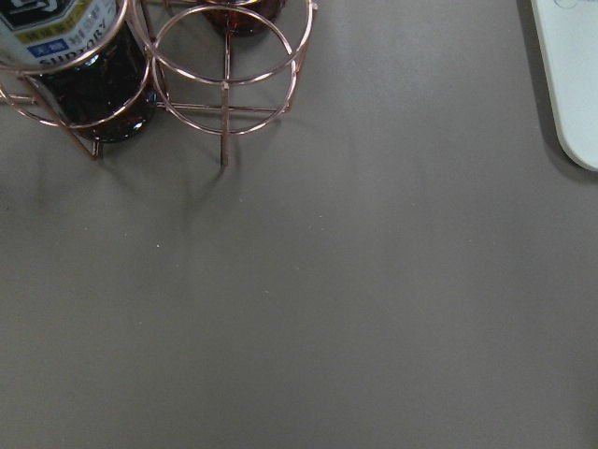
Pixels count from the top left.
1. Give me the depth of pixel x=560, y=433. [cm] Answer in a sentence.
I'd estimate 31.6 cm.
2. Quick one: depth of pixel x=443, y=426? [cm] Answer in a sentence.
That's 30.4 cm.
3. Does pixel x=269, y=254 lie beyond 17 cm of the camera?
Yep.
4. From where this photo was taken, how far away is pixel x=559, y=435? [cm] Tell me briefly.
31.6 cm, roughly.
5. How far is pixel x=560, y=433 located from pixel x=184, y=252? [cm] Tell me briefly.
Around 30.2 cm, point to point.
6. Give the depth of pixel x=396, y=386 relative to the camera. [cm] Tell me briefly.
Depth: 30.5 cm.
